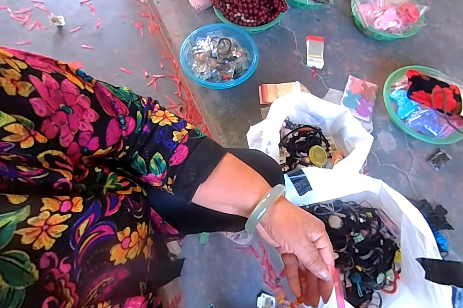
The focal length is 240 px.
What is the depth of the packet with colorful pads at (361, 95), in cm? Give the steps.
Opposite edges: (366, 80), (355, 117)
Physical size ≈ 11.6 cm
Apparent size = √((366 − 355)² + (117 − 80)²) = 39 px
Distance = focal length × physical size / apparent size = 240 × 11.6 / 39 = 71.4 cm
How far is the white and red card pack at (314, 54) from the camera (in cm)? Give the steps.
Opposite edges: (316, 35), (316, 69)
Physical size ≈ 11.2 cm
Apparent size = 69 − 35 = 34 px
Distance = focal length × physical size / apparent size = 240 × 11.2 / 34 = 79.1 cm
